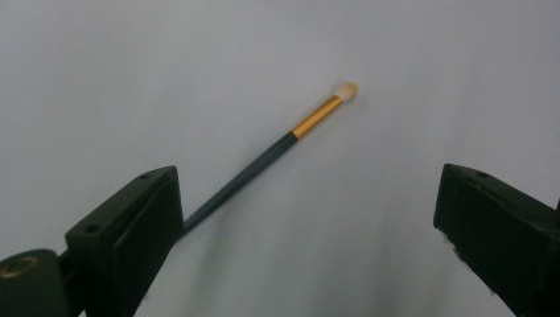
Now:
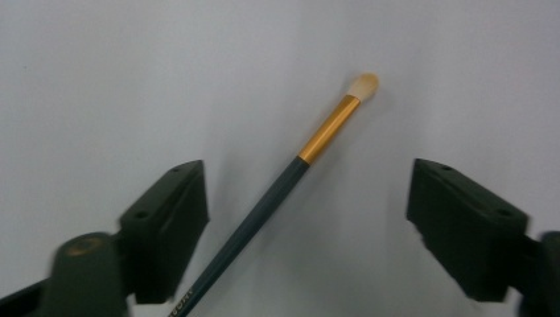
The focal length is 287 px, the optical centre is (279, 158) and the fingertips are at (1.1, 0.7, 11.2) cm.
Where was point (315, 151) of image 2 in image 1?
[303, 129]
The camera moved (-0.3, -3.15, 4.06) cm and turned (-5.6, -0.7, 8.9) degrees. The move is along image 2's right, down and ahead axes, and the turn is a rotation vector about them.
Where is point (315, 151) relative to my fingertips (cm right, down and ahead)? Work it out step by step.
Same point in image 1: (303, 129)
Lens distortion: small
Corrected for the turn = (303, 129) rotated by (5.6, 0.7, -8.9) degrees = (300, 97)
Parallax in y = 97 − 151 = -54 px
Pixels from centre = 97 − 158 = -61 px
Depth = (focal length × move down − pixels from centre × move ahead) / parallax = (287 × (-3.15) − (-61) × 4.06) / (-54) = (-904.05 − (-247.66)) / (-54) = -656.39 / (-54) = 12.2 cm
Right of the camera = (x − centre x) × depth / focal length = (315 − 279) × 12.2 / 287 = 1.5 cm
Down from the camera = (y − centre y) × depth / focal length = (151 − 158) × 12.2 / 287 = -0.3 cm
From the fingertips = (right, down, depth) − fingertips = (1.5, -0.3, 12.2) − (1.1, 0.7, 11.2) = (0.4, -1.0, 1.0) cm
If I closed now, would that point be between the fingertips? maybe
